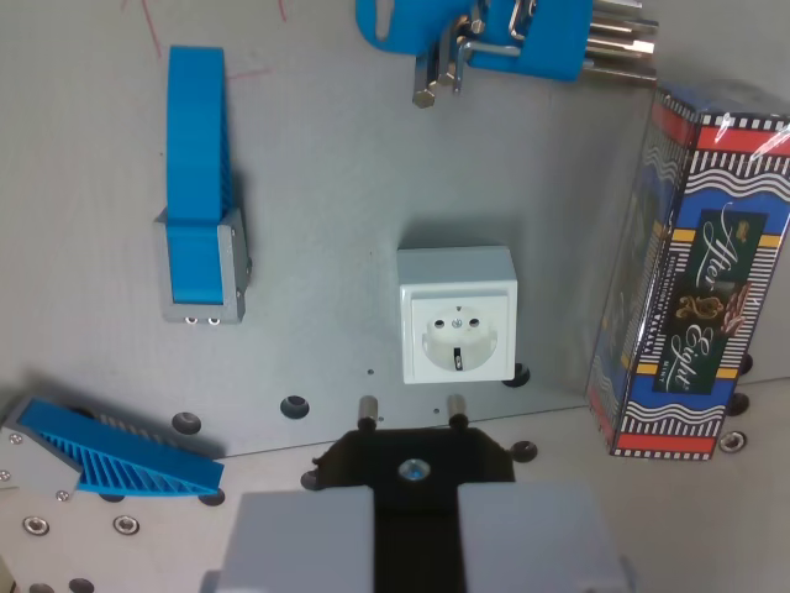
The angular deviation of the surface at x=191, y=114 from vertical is 65 degrees.
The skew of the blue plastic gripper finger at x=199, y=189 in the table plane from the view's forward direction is 4 degrees.
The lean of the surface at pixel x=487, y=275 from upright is 5 degrees.
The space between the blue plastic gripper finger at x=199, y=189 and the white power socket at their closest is 9.1 centimeters.
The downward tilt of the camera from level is 63 degrees.
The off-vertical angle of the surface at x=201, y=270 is 89 degrees.
